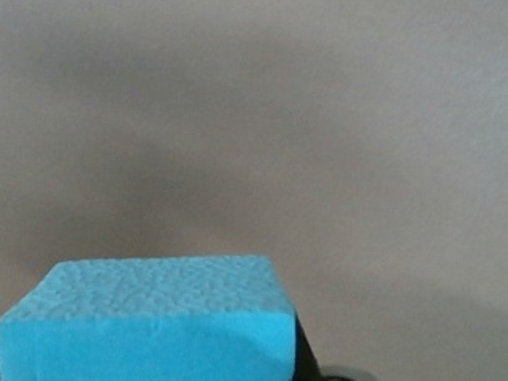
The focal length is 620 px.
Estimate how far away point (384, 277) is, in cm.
26.2
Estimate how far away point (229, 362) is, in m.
0.11
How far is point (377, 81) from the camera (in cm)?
26.1
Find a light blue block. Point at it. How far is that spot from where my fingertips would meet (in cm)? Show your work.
Where the fingertips would meet: at (160, 329), depth ≈ 16.4 cm
Light blue block: at (145, 369), depth ≈ 11.3 cm
Ahead = object depth - fingertip depth = 11.3 - 16.4 = -5.1 cm
Right of the fingertips ≈ 0.1 cm
Down from the fingertips ≈ -1.1 cm
Straight-line distance = sqrt(ahead^2 + right^2 + down^2) = sqrt((-5.1)^2 + 0.1^2 + (-1.1)^2) = 5.2 cm
